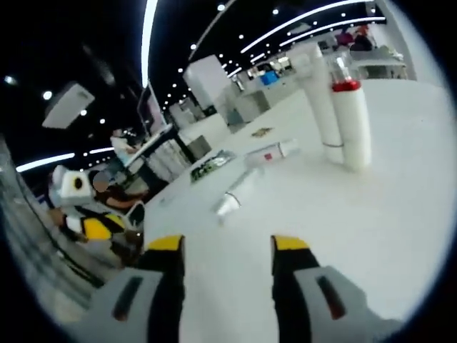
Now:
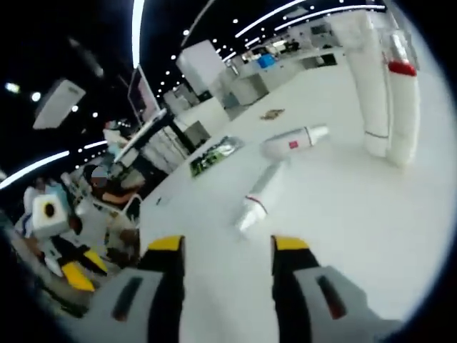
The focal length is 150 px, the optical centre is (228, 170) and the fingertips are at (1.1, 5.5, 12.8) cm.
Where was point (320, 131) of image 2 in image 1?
[291, 145]
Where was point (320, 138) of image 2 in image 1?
[291, 151]
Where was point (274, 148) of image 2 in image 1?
[253, 160]
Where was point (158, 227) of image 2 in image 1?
[161, 226]
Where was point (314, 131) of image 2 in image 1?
[286, 145]
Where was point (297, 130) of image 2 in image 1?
[273, 145]
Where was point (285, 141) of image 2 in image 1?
[262, 154]
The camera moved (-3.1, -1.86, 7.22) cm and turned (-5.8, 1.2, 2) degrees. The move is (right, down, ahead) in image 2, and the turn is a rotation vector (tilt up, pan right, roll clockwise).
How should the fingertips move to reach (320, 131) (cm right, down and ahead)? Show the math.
Same point in image 1: (291, 145)
Lens distortion: too large to triangulate
Estimated depth ≈ 20.5 cm
Right of the camera ≈ 14.9 cm
Down from the camera ≈ -6.3 cm
From the fingertips = (right, down, depth) - fingertips = (14.9, -6.3, 20.5) - (1.1, 5.5, 12.8) = (13.8, -11.8, 7.7) cm
Is that point where the fingertips would close? no
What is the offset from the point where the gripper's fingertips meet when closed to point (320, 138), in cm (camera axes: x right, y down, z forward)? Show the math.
Same point in image 1: (291, 151)
Lens distortion: too large to triangulate
Estimated depth ≈ 21.7 cm
Right of the camera ≈ 15.7 cm
Down from the camera ≈ -5.5 cm
From the fingertips = (right, down, depth) - fingertips = (15.7, -5.5, 21.7) - (1.1, 5.5, 12.8) = (14.6, -11.0, 8.9) cm
Is that point where the fingertips would close? no
